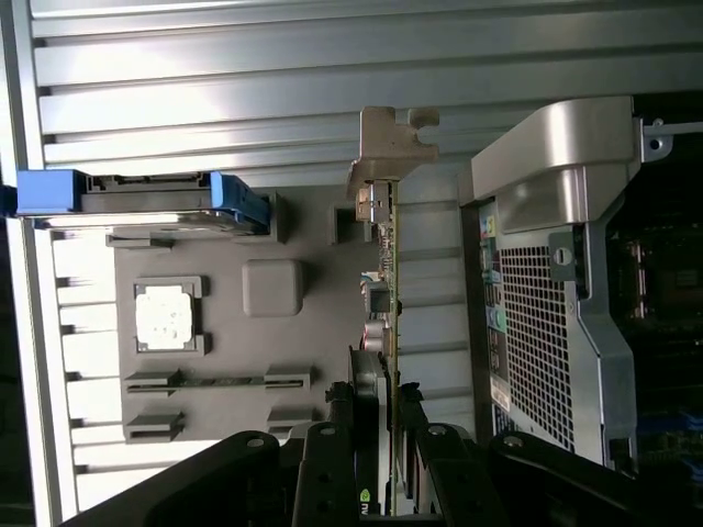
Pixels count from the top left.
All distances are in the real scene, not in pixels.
Going straight from the spot at (471, 18) to the spot at (146, 268) covers 34 cm.
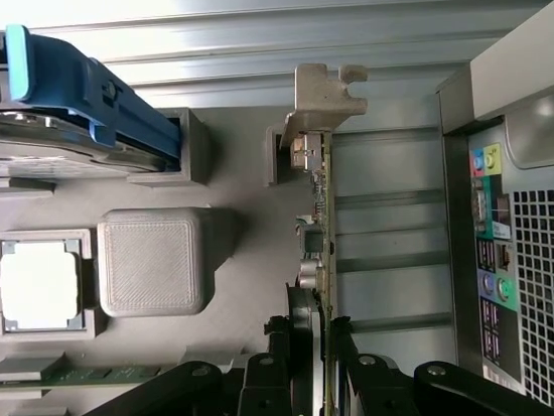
Going straight from the spot at (58, 78) to the spot at (528, 93) covers 16 cm.
